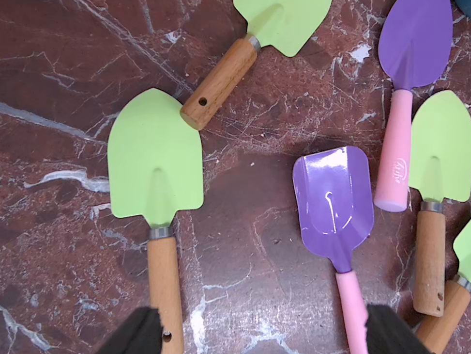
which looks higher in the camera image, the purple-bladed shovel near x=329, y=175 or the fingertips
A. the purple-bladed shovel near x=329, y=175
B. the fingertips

A. the purple-bladed shovel near x=329, y=175

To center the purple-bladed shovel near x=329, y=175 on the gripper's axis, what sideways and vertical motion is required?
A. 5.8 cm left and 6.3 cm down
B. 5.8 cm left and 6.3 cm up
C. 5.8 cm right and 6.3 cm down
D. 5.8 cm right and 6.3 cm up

C. 5.8 cm right and 6.3 cm down

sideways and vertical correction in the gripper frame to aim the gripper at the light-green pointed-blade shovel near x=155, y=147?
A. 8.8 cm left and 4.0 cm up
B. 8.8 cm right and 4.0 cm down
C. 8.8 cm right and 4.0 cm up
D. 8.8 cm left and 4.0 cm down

D. 8.8 cm left and 4.0 cm down

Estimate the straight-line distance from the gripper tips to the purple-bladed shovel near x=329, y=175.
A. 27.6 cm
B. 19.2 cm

B. 19.2 cm

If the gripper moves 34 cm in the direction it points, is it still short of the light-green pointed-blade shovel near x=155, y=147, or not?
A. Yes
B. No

B. No

